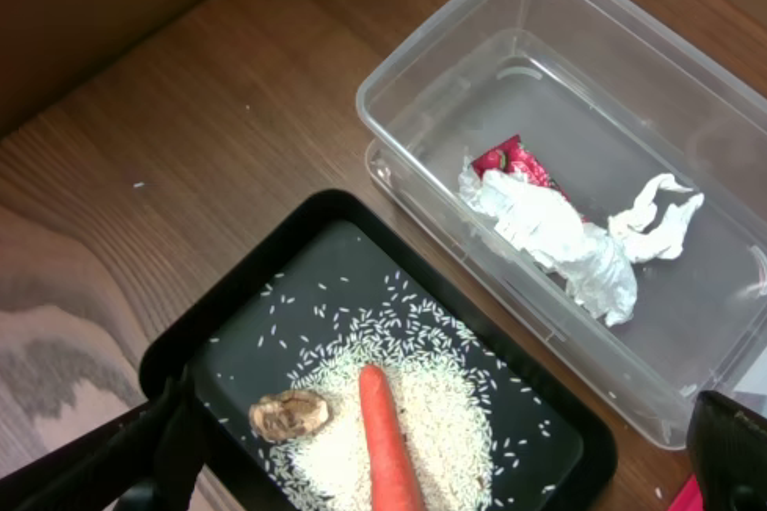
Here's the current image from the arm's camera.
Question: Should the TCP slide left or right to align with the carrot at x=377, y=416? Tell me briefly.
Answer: To center on the carrot at x=377, y=416, the arm must translate left.

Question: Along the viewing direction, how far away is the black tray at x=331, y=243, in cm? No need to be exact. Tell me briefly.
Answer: In camera coordinates, the black tray at x=331, y=243 has a depth of 39 cm.

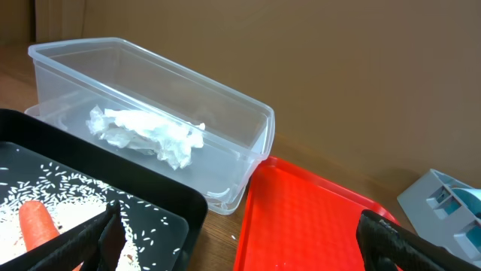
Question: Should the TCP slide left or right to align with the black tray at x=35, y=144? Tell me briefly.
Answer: To center on the black tray at x=35, y=144, the arm must translate left.

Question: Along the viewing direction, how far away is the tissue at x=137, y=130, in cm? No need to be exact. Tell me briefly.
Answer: In camera coordinates, the tissue at x=137, y=130 has a depth of 33 cm.

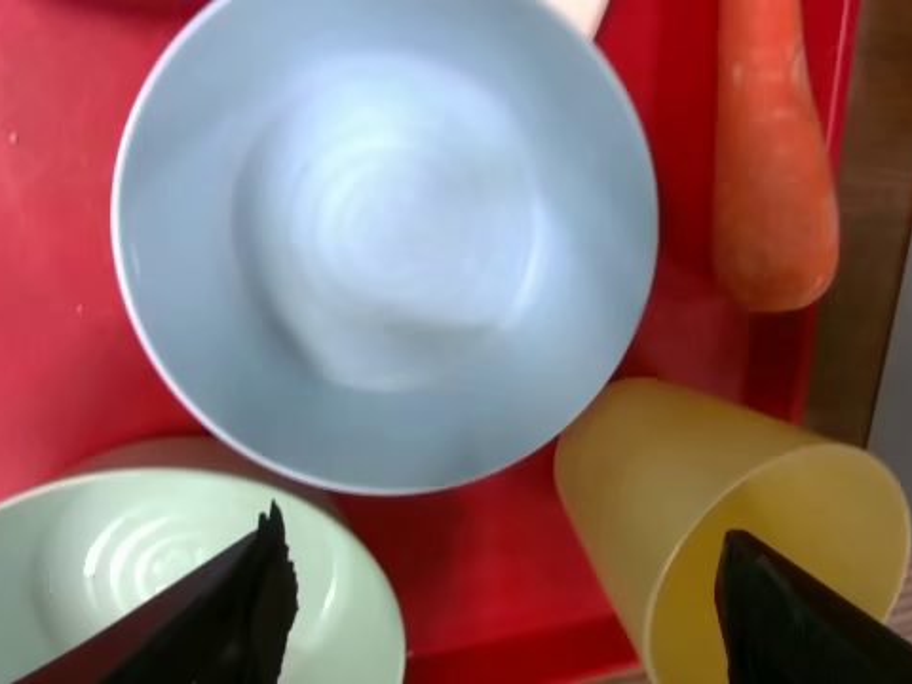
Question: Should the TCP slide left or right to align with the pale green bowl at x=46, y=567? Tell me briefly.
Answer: To center on the pale green bowl at x=46, y=567, the arm must translate left.

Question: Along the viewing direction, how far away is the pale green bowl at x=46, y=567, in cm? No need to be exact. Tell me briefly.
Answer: In camera coordinates, the pale green bowl at x=46, y=567 has a depth of 17 cm.

